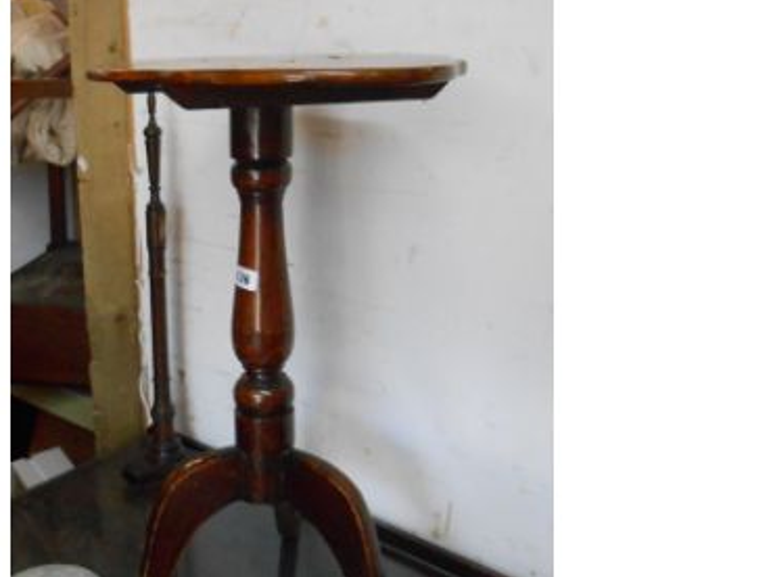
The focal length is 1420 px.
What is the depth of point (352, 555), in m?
1.20
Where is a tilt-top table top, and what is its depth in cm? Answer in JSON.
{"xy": [285, 80], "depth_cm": 98.8}
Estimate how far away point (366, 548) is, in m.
1.18
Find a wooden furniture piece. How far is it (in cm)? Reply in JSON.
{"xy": [268, 358], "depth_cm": 119.8}
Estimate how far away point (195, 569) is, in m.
1.43
